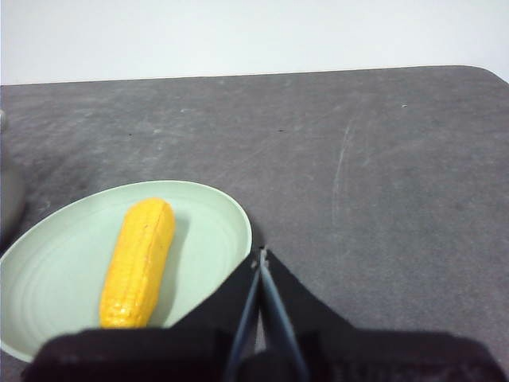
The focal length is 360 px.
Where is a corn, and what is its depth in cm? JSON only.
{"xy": [139, 263], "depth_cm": 25.1}
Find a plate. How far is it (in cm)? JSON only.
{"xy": [48, 263], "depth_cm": 30.3}
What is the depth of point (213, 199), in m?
0.343
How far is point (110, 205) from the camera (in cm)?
35.3
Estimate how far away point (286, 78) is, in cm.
71.9
